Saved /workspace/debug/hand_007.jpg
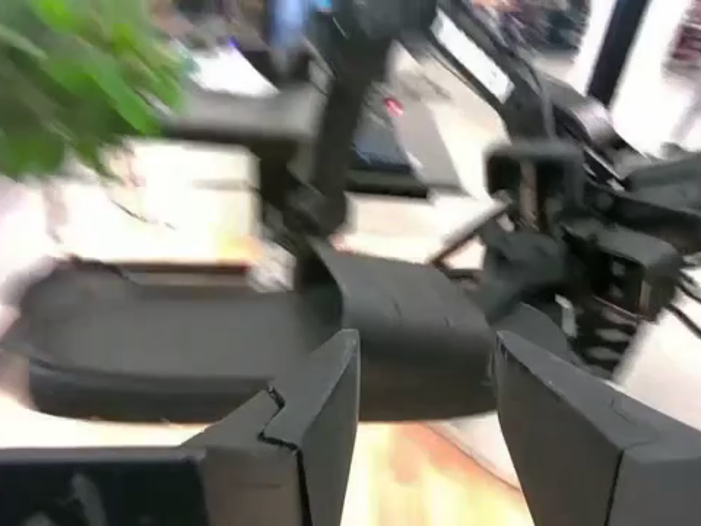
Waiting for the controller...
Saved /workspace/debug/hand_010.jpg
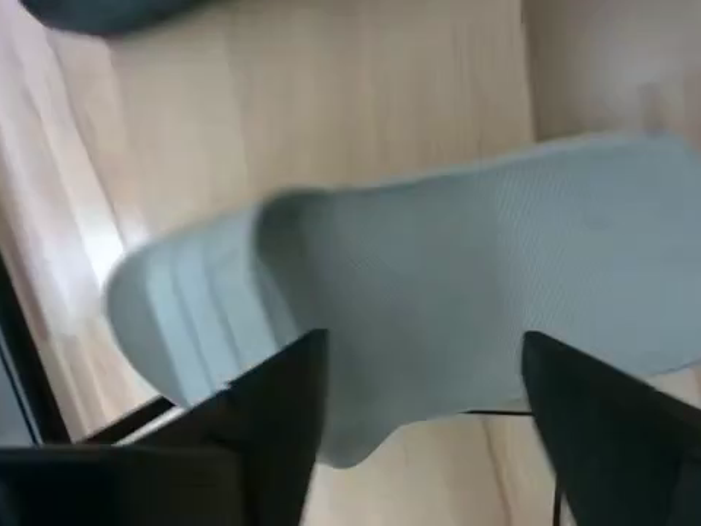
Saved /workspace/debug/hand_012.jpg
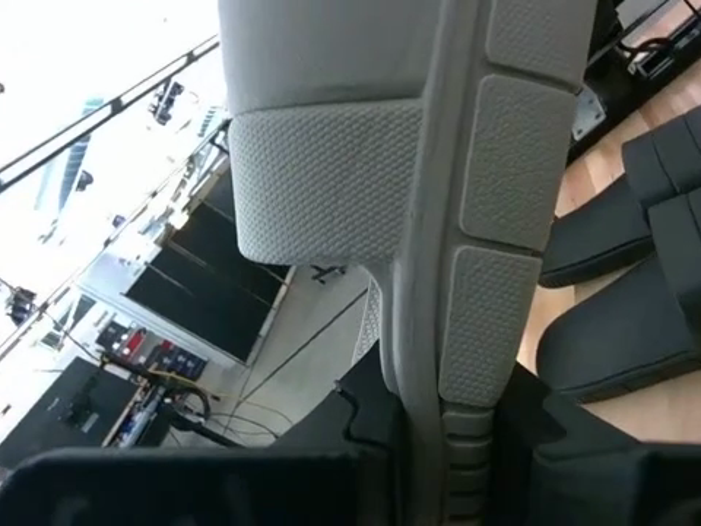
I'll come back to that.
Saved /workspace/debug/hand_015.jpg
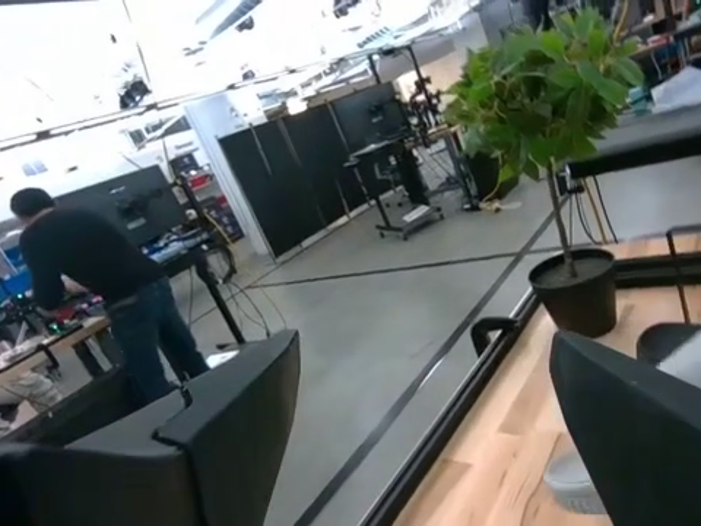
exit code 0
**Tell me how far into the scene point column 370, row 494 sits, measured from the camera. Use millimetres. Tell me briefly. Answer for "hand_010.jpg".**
Maybe 283 mm.

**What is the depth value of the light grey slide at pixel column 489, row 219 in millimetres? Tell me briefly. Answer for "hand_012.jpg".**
Roughly 69 mm.

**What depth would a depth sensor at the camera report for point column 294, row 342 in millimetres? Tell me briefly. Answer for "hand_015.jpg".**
Roughly 103 mm.

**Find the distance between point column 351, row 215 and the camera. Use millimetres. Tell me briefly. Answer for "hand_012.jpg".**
71 mm from the camera.

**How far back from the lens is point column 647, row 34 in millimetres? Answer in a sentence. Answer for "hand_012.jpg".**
That's 614 mm.

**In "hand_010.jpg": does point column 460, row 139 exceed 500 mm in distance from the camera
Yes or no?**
no

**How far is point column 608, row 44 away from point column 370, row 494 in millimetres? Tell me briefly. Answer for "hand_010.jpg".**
Straight line: 267 mm.

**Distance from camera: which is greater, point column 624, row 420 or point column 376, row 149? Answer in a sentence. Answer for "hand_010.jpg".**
That would be point column 376, row 149.

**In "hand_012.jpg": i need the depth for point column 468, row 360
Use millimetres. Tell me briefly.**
71 mm.

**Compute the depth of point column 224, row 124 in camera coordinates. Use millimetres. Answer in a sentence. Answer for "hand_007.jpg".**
I'd estimate 924 mm.

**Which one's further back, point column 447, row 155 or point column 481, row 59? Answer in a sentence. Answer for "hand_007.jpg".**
Point column 447, row 155 is the farther one.

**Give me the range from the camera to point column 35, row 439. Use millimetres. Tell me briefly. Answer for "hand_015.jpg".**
2514 mm.

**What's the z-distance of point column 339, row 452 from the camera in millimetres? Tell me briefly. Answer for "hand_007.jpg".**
79 mm or so.

